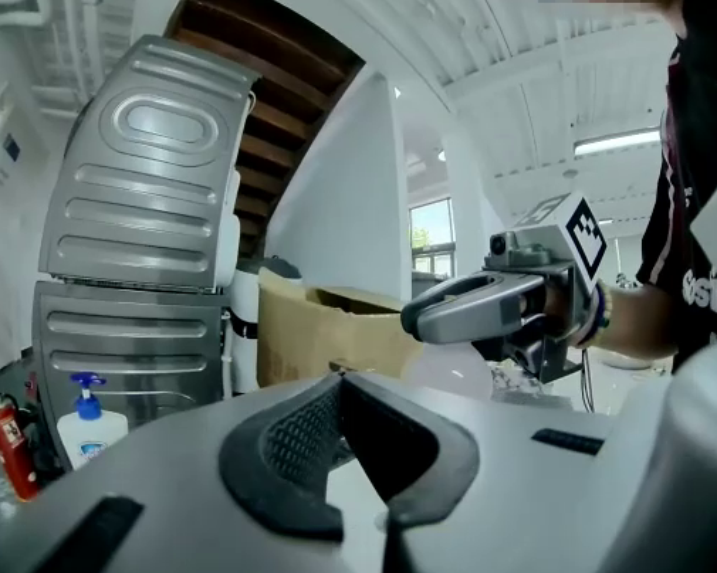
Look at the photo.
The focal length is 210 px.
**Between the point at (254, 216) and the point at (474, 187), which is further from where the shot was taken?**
point at (254, 216)

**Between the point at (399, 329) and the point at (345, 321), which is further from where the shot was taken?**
point at (399, 329)

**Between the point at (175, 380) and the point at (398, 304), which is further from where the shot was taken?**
point at (398, 304)

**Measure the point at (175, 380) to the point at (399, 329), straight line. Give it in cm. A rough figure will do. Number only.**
64

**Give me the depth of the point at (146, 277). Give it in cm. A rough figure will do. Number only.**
38

